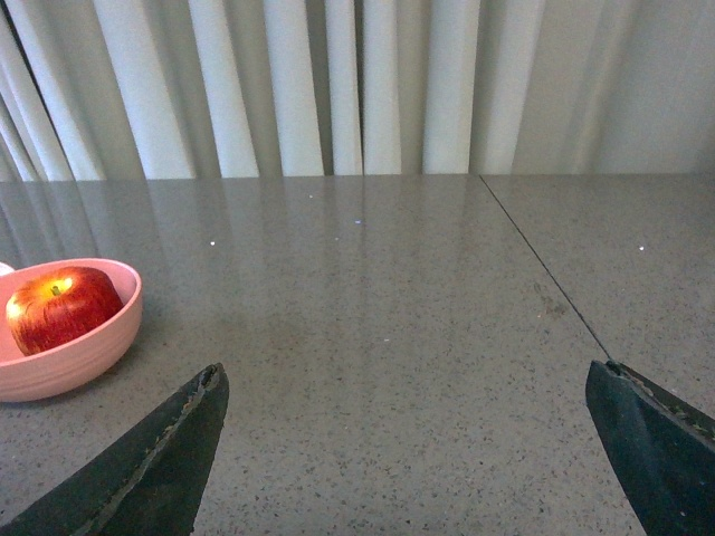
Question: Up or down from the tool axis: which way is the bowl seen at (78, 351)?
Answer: down

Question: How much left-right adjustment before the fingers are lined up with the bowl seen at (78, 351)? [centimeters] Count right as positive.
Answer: -17.8

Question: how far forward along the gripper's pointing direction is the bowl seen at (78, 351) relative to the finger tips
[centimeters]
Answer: 13.2

